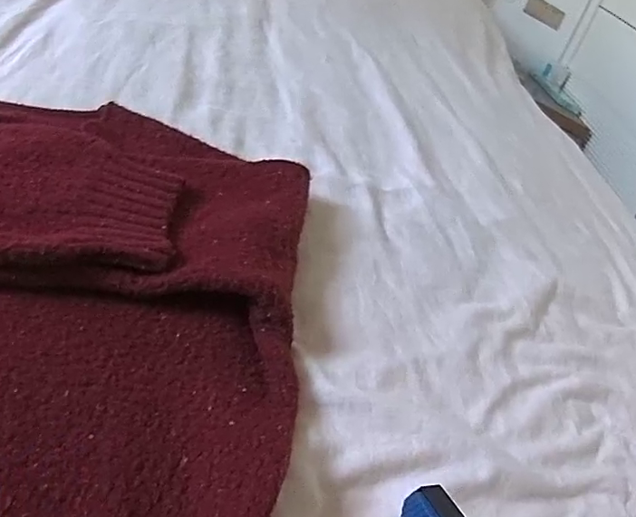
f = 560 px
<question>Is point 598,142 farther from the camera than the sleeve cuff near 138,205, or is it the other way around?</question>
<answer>Point 598,142</answer>
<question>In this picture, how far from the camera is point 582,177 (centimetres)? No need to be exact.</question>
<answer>About 88 cm</answer>
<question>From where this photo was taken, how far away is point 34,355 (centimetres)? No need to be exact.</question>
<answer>About 26 cm</answer>
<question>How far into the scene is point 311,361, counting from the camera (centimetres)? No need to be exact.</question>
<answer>About 35 cm</answer>
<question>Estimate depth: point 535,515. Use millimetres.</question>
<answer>About 326 mm</answer>
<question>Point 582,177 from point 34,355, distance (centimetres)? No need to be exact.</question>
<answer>About 89 cm</answer>
